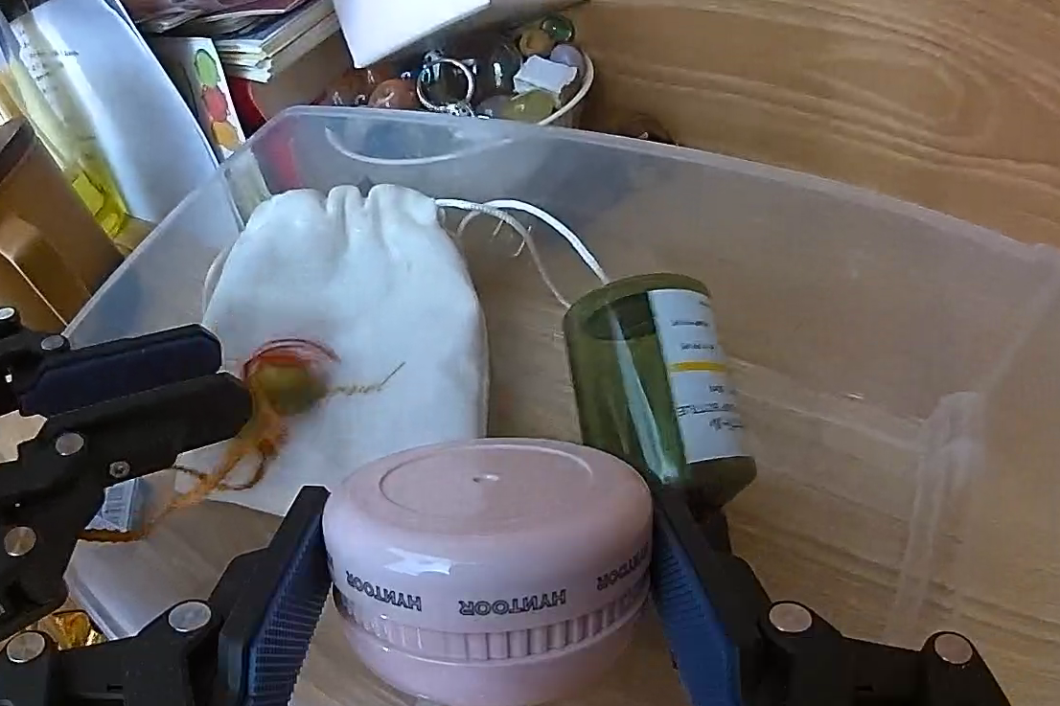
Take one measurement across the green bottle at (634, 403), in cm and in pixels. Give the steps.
True span ≈ 3.7 cm
Edges: (579, 418), (731, 377)
Span in the image = √((731 - 579)² + (418 - 377)²) = 157 px
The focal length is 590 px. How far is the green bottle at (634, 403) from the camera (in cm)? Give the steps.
Distance = focal length · true span / span in the image = 590 · 3.7 / 157 = 13.9 cm
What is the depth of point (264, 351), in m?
0.171
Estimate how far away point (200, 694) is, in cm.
6.2
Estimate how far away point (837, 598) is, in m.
0.130
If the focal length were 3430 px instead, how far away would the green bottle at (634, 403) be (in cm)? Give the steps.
Distance = focal length · true span / span in the image = 3430 · 3.7 / 157 = 80.8 cm
